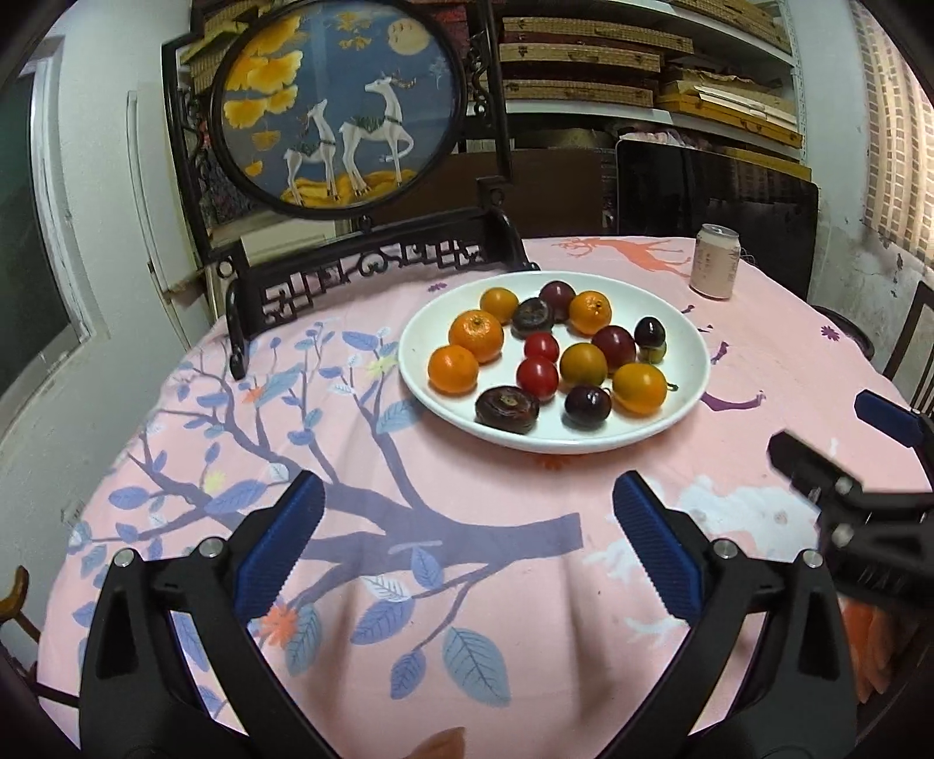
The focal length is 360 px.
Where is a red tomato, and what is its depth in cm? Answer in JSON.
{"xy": [536, 375], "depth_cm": 24.4}
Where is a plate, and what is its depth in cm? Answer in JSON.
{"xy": [686, 365], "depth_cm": 25.3}
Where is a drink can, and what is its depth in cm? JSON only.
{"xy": [718, 249], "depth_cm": 34.8}
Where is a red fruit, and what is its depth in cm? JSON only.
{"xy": [614, 341], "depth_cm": 25.8}
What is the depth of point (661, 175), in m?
0.89
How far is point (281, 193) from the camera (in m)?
0.33
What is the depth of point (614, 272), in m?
0.46
